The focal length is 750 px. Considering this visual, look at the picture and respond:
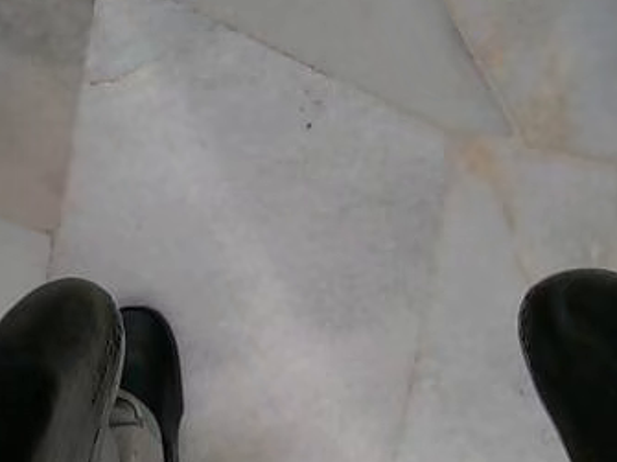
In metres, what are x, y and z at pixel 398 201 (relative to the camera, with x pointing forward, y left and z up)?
(0.629, -0.073, 0.023)

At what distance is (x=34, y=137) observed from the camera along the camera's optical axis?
22.86 inches

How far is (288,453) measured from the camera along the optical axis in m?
0.62

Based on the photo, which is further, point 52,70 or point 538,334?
point 52,70

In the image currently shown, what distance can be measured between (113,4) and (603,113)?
0.41 metres

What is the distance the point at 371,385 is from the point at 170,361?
17.3 cm

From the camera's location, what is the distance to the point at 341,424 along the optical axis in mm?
625

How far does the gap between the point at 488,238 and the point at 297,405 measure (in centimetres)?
21.2

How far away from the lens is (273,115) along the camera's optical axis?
2.006ft

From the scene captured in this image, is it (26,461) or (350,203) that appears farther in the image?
(350,203)

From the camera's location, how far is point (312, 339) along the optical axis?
2.034 ft

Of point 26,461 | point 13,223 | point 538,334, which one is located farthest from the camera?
point 13,223

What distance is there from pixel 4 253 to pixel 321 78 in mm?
294

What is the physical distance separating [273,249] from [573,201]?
254 mm

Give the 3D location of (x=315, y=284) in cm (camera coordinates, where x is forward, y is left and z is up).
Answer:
(61.9, -0.6, -4.5)

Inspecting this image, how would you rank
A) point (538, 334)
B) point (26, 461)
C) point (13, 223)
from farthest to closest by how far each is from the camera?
point (13, 223) > point (538, 334) > point (26, 461)

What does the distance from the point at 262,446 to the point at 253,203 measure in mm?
204

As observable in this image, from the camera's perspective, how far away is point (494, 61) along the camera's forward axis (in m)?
0.64

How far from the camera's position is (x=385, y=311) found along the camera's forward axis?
24.77 inches

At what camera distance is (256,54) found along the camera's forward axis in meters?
0.61

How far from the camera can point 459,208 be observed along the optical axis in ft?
2.09

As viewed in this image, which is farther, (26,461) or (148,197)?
(148,197)

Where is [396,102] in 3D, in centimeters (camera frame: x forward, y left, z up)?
(62.7, -7.1, 10.4)
